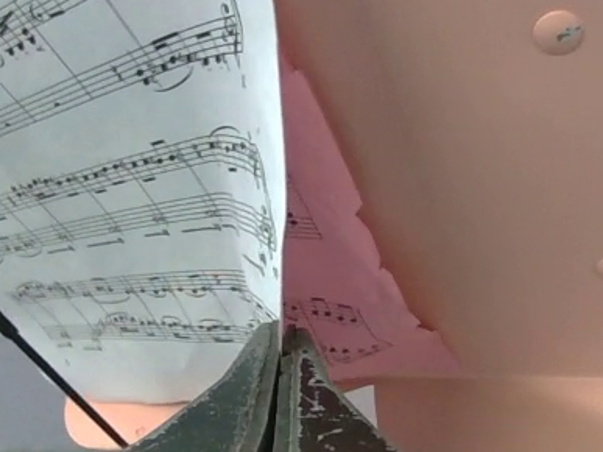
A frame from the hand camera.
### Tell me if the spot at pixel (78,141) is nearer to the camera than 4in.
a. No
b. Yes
a

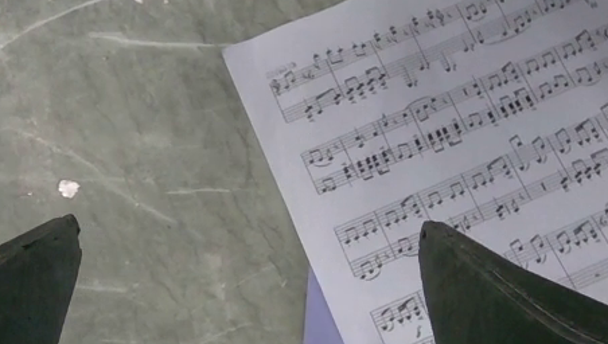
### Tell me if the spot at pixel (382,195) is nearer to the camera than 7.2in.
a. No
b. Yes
a

